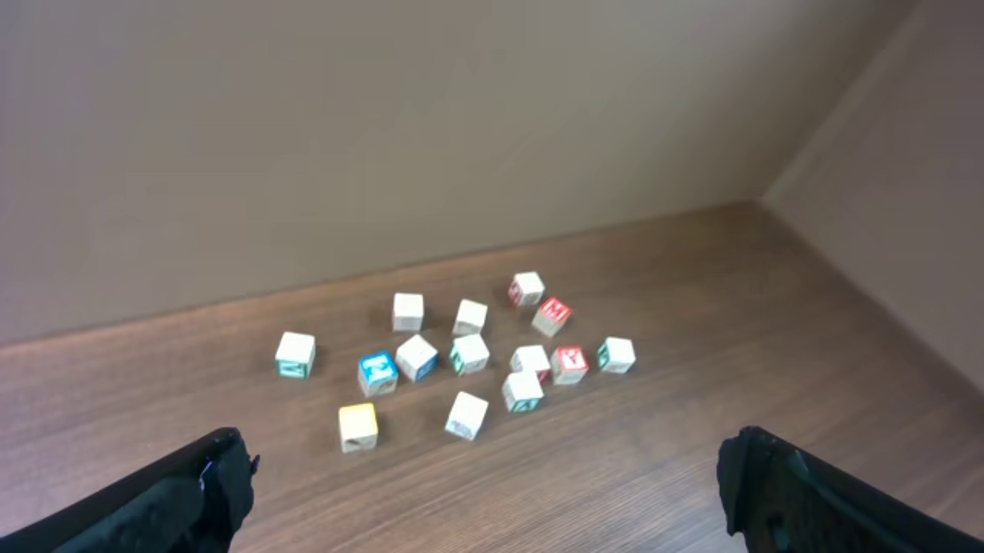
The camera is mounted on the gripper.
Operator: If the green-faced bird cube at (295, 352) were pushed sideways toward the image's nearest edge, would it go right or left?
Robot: Left
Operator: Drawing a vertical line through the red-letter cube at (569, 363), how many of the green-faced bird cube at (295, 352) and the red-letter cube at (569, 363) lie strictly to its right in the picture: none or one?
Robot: None
